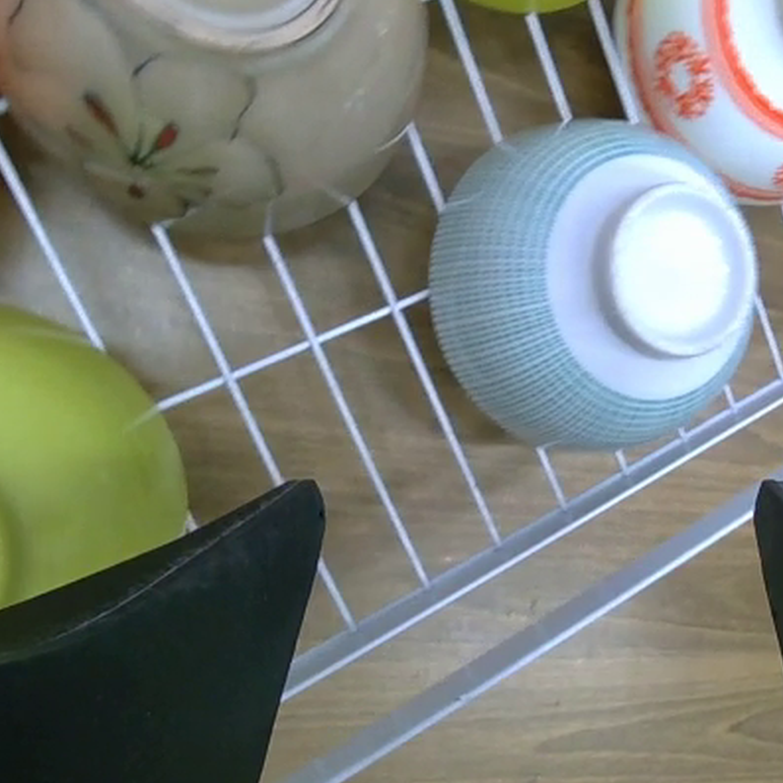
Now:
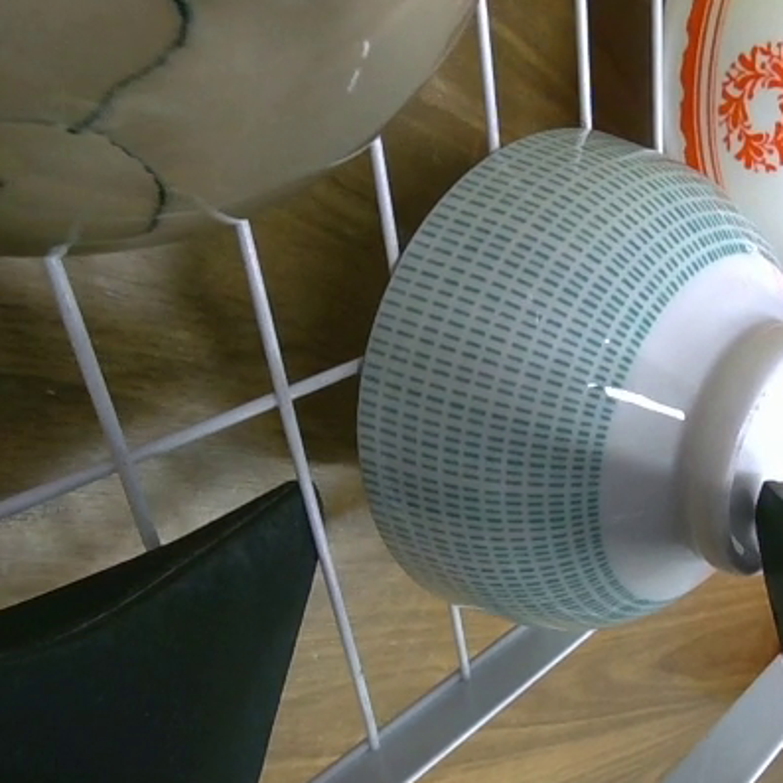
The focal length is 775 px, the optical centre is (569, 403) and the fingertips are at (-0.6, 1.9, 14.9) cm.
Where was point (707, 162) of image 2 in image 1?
[666, 124]
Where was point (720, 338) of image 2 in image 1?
[605, 205]
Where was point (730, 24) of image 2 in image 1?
[647, 34]
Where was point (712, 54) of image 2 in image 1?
[644, 56]
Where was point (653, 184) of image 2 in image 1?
[572, 138]
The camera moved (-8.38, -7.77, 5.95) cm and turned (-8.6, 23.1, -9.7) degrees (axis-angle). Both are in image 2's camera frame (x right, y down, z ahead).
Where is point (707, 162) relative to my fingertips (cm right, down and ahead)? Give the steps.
In image 1: (666, 124)
Lens distortion: small
Corrected for the turn = (666, 124) rotated by (8.6, -23.1, 9.7) degrees = (406, -29)
Shift in x = 406 - 707 = -301 px
Pixels from centre = 406 - 569 = -163 px
Depth = (focal length * move right - pixels from centre * move ahead) / shift = (775 * (-8.38) - (-163) * 5.95) / (-301) = (-6494.5 - (-969.85)) / (-301) = -5524.65 / (-301) = 18.4 cm
Right of the camera = (x - centre x) * depth / focal length = (707 - 569) * 18.4 / 775 = 3.3 cm
Down from the camera = (y - centre y) * depth / focal length = (162 - 403) * 18.4 / 775 = -5.7 cm
Offset = (right, down, depth) - fingertips = (3.3, -5.7, 18.4) - (-0.6, 1.9, 14.9) = (3.9, -7.6, 3.5) cm
Between the fingers? no
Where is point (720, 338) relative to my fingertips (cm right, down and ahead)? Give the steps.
In image 1: (605, 205)
Lens distortion: small
Corrected for the turn = (605, 205) rotated by (8.6, -23.1, 9.7) degrees = (323, 40)
Shift in x = 323 - 720 = -397 px
Pixels from centre = 323 - 569 = -246 px
Depth = (focal length * move right - pixels from centre * move ahead) / shift = (775 * (-8.38) - (-246) * 5.95) / (-397) = (-6494.5 - (-1463.7)) / (-397) = -5030.8 / (-397) = 12.7 cm
Right of the camera = (x - centre x) * depth / focal length = (720 - 569) * 12.7 / 775 = 2.5 cm
Down from the camera = (y - centre y) * depth / focal length = (338 - 403) * 12.7 / 775 = -1.1 cm
Offset = (right, down, depth) - fingertips = (2.5, -1.1, 12.7) - (-0.6, 1.9, 14.9) = (3.1, -3.0, -2.2) cm
Between the fingers? no
